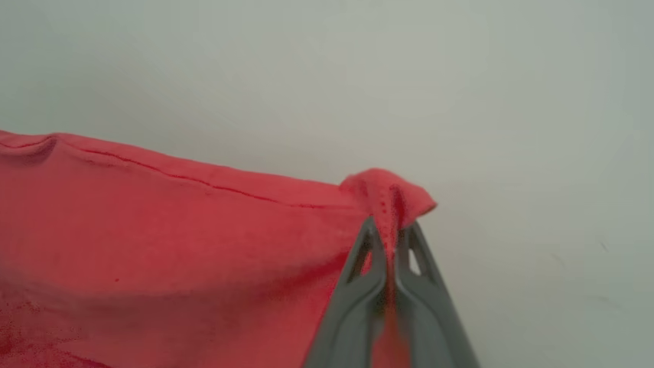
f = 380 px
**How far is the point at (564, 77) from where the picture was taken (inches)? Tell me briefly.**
Depth: 8.9 in.

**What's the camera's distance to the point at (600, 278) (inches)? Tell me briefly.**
10.6 in.

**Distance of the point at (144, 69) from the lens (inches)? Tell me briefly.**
It's roughly 14.7 in from the lens.

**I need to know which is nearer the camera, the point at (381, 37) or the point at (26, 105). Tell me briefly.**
The point at (381, 37) is in front.

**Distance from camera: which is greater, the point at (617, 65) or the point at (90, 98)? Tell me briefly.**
The point at (90, 98) lies farther out.

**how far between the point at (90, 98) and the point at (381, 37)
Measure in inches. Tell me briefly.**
It comes to 12.5 in.

